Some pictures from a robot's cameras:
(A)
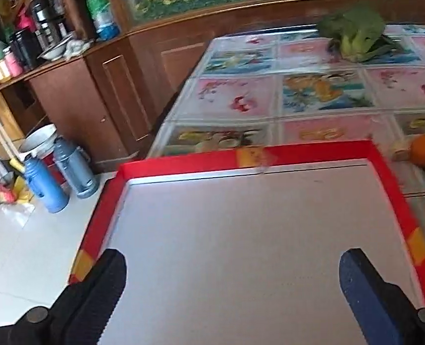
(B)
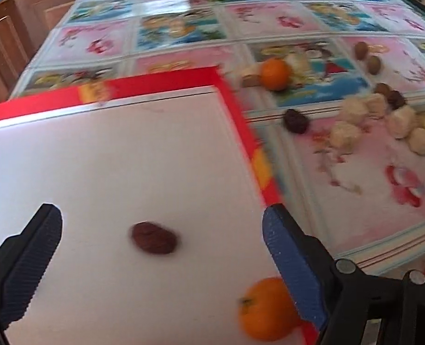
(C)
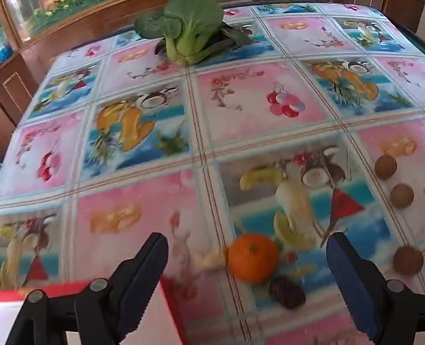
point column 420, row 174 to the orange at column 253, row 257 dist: 19.0 centimetres.
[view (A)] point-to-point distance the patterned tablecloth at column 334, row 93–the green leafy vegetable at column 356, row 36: 13.9 centimetres.
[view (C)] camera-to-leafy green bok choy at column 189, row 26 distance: 27.5 centimetres.
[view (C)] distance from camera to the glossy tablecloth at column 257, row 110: 24.7 centimetres.
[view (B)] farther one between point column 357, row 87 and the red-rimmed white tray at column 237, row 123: Point column 357, row 87.
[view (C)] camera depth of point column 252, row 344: 13.0 centimetres.
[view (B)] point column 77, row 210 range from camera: 18.7 centimetres.
